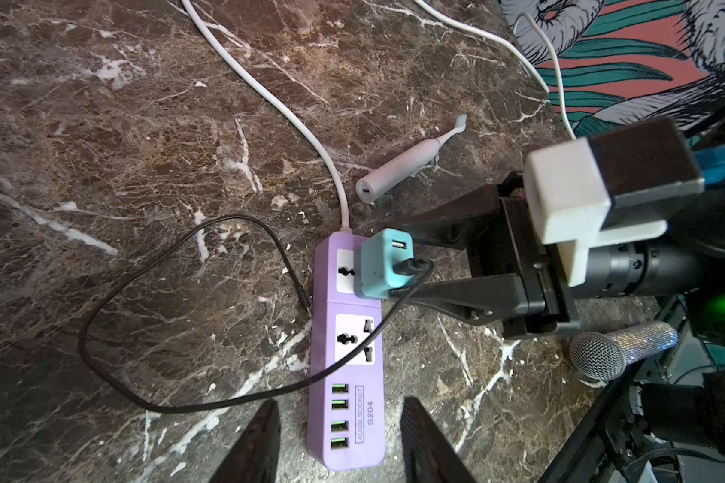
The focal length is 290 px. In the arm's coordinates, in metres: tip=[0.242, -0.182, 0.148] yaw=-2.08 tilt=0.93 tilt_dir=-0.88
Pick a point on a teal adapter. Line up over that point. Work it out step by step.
Teal adapter: at (387, 249)
Where the gripper would land: (258, 390)
Gap right in the image ≈ 0.065 m
Gap up in the image ≈ 0.085 m
Image right, in the arm's axes = (cos(yaw), sin(yaw)) = (cos(-2.08), sin(-2.08)) = (-0.487, -0.873)
Image up, in the arm's axes = (-sin(yaw), cos(yaw)) = (0.873, -0.487)
Move = gap right · image right + gap up · image up = 0.065 · (-0.487, -0.873) + 0.085 · (0.873, -0.487) = (0.043, -0.098) m
New position = tip + move = (0.242, -0.182) + (0.043, -0.098) = (0.285, -0.280) m
Distance to move = √(0.043² + (-0.098)²) = 0.107 m
Lined up before moving (within 0.02 m)? 0.107 ≥ 0.02, so no
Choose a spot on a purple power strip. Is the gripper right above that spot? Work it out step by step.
Purple power strip: at (347, 424)
Where the gripper would land: (258, 390)
Gap right in the image ≈ 0.057 m
Gap up in the image ≈ -0.020 m
Image right, in the arm's axes = (cos(yaw), sin(yaw)) = (cos(-2.08), sin(-2.08)) = (-0.487, -0.873)
Image up, in the arm's axes = (-sin(yaw), cos(yaw)) = (0.873, -0.487)
Move = gap right · image right + gap up · image up = 0.057 · (-0.487, -0.873) + (-0.020) · (0.873, -0.487) = (-0.045, -0.040) m
New position = tip + move = (0.242, -0.182) + (-0.045, -0.040) = (0.197, -0.222) m
Distance to move = √((-0.045)² + (-0.040)²) = 0.060 m
Lined up (within 0.02 m)? 0.060 ≥ 0.02, so no
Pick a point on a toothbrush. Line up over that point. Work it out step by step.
Toothbrush: at (382, 179)
Where the gripper would land: (258, 390)
Gap right in the image ≈ 0.098 m
Gap up in the image ≈ 0.179 m
Image right, in the arm's axes = (cos(yaw), sin(yaw)) = (cos(-2.08), sin(-2.08)) = (-0.487, -0.873)
Image up, in the arm's axes = (-sin(yaw), cos(yaw)) = (0.873, -0.487)
Move = gap right · image right + gap up · image up = 0.098 · (-0.487, -0.873) + 0.179 · (0.873, -0.487) = (0.109, -0.173) m
New position = tip + move = (0.242, -0.182) + (0.109, -0.173) = (0.351, -0.355) m
Distance to move = √(0.109² + (-0.173)²) = 0.204 m
Lined up before moving (within 0.02 m)? 0.204 ≥ 0.02, so no
